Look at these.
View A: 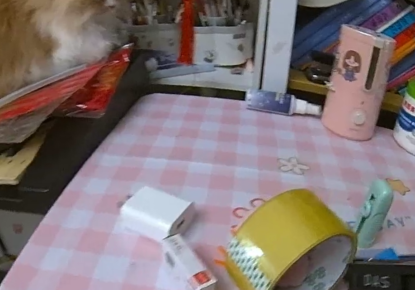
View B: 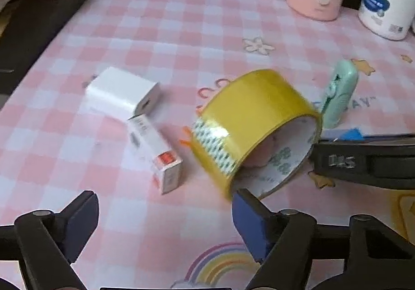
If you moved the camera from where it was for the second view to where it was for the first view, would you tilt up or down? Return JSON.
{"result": "up"}

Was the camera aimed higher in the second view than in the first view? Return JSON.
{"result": "no"}

